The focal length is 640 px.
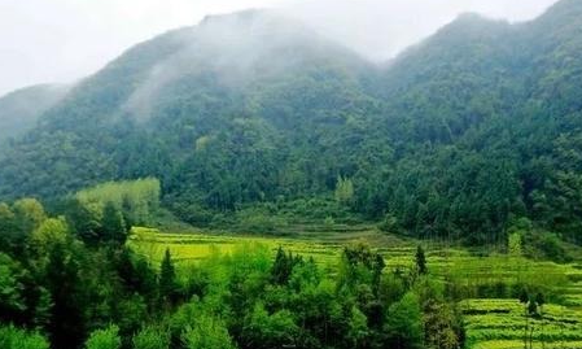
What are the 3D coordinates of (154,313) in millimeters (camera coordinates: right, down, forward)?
(-15132, 15440, 72744)

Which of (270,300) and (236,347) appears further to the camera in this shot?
(270,300)

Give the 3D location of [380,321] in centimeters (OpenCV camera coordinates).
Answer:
(993, 1624, 7193)

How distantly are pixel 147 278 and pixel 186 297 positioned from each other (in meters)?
5.15

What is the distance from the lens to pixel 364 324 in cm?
6915

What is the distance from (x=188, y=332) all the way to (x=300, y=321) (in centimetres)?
1705

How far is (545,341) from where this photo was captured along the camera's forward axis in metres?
68.4

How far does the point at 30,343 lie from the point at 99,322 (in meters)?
14.1

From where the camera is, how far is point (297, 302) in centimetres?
7217

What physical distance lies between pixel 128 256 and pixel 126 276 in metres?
3.03

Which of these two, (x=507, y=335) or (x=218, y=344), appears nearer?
(x=218, y=344)

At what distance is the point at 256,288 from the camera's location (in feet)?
244

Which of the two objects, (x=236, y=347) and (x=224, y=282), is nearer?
(x=236, y=347)

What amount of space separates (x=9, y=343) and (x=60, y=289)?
51.4 ft

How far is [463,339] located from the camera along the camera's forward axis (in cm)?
6974

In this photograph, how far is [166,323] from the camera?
68134mm

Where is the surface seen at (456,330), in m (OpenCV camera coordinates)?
(17.76, 16.65, 69.28)

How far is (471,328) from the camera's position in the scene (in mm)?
74261

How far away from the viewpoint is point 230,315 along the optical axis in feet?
230

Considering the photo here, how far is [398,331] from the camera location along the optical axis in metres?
69.4

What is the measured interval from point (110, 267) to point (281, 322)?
23901 millimetres
